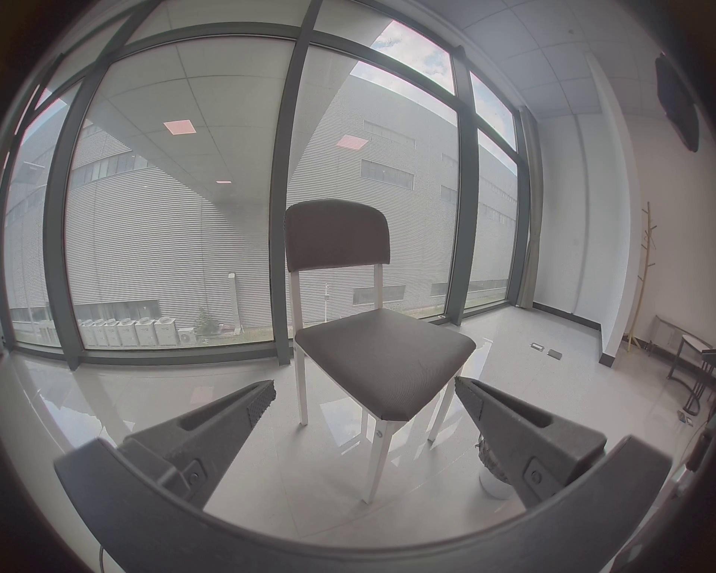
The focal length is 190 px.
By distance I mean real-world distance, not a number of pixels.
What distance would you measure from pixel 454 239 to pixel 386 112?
1.16 metres

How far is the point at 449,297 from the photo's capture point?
1.68 metres

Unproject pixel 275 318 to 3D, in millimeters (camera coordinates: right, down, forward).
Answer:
(-405, 156, 915)

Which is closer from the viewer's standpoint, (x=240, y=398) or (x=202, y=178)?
(x=240, y=398)

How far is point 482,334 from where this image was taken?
1.46 m

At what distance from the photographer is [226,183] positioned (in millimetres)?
741

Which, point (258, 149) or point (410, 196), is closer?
point (258, 149)

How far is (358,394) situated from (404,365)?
0.11m

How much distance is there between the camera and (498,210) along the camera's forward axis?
71.24 inches

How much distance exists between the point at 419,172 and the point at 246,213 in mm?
1198

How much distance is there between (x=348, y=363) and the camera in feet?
1.23

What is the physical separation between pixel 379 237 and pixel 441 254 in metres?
1.10

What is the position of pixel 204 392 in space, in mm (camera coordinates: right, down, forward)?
(-700, 484, 677)

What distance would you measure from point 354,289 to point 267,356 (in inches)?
26.26

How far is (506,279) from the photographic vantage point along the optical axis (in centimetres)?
224.2

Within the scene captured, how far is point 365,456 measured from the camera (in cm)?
52.5

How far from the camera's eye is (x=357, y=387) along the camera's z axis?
0.33 m

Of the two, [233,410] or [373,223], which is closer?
[233,410]

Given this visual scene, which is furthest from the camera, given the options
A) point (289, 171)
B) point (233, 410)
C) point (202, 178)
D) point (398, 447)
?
point (289, 171)

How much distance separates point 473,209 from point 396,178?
74.1 centimetres

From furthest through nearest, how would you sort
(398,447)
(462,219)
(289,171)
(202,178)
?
(462,219) → (289,171) → (202,178) → (398,447)

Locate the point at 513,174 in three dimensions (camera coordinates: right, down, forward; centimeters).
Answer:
(206.6, -149.8, 187.6)

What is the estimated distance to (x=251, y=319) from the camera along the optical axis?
0.96 m
